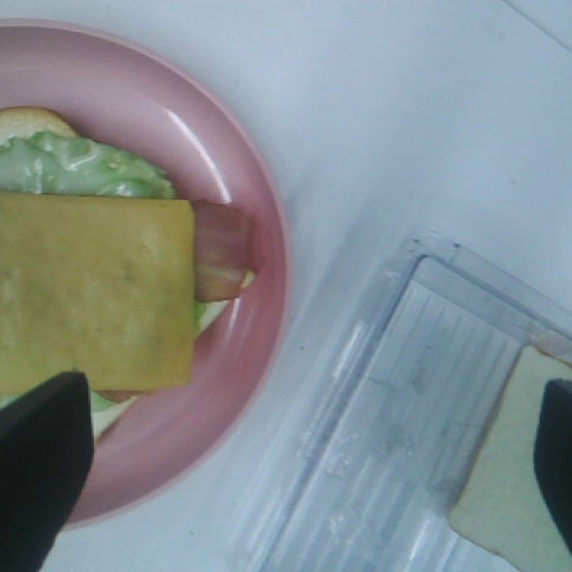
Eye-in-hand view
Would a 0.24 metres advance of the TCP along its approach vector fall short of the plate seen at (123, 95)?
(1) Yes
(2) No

2

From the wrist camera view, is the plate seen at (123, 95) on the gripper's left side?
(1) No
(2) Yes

2

